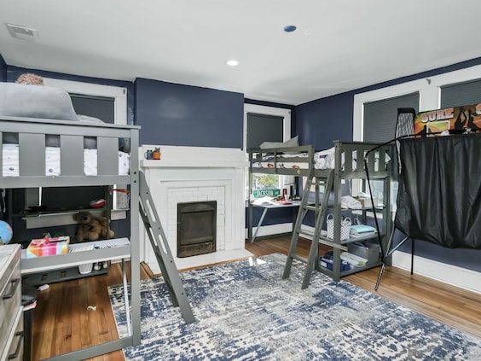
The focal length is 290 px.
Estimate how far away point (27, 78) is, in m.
1.89
